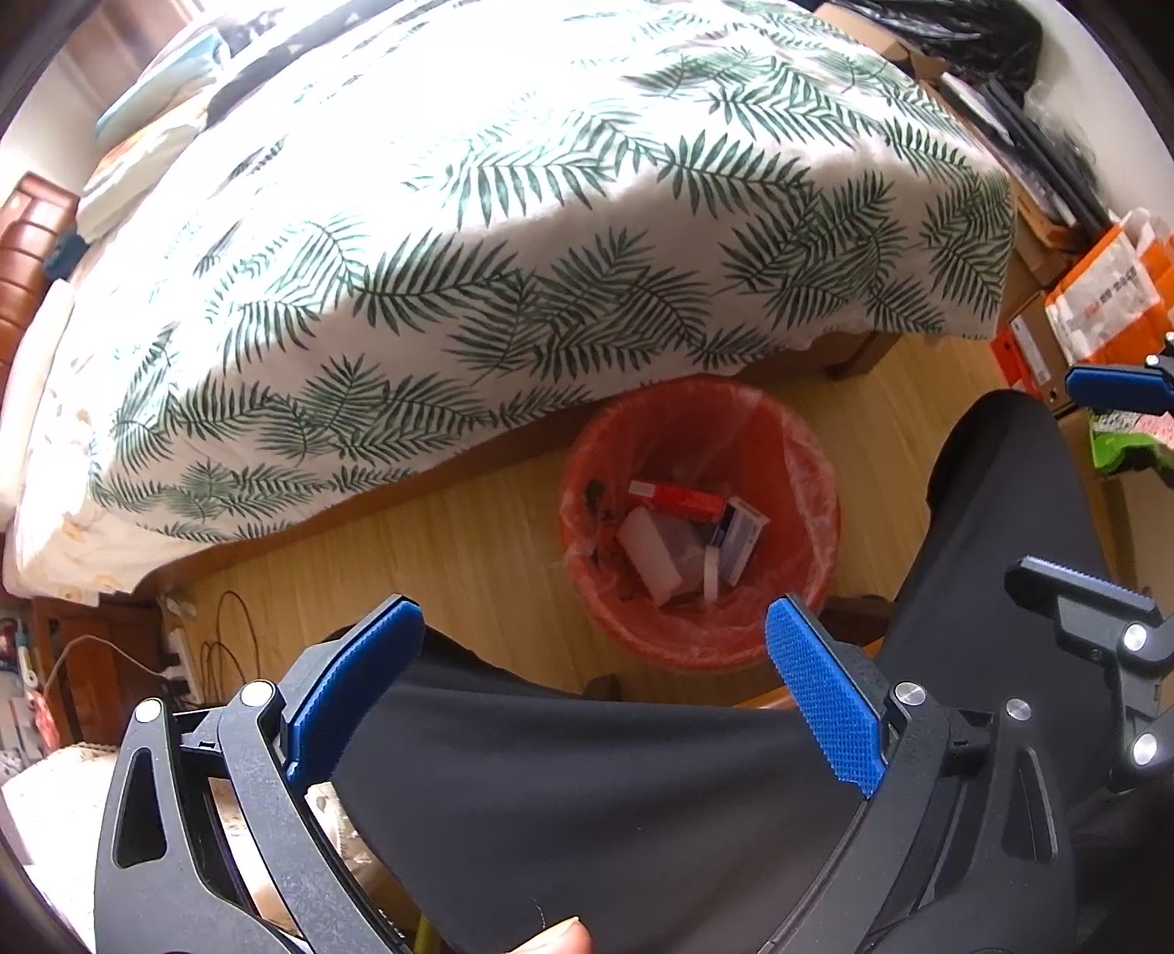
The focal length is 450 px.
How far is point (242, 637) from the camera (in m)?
0.795
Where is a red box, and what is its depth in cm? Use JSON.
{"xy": [678, 500], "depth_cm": 60.7}
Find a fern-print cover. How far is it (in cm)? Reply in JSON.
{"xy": [513, 257], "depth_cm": 24.8}
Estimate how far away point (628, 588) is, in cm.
59.3
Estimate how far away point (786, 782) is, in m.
0.164
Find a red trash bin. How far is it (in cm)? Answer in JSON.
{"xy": [807, 514], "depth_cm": 43.1}
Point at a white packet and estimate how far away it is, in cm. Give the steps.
Position in the image: (650, 553)
Edges: (627, 515), (672, 596)
Apparent size = √((672 − 627)² + (596 − 515)²) = 93 px
True size ≈ 12.8 cm
Depth = focal length × true size / apparent size = 450 × 12.8 / 93 = 61.9 cm
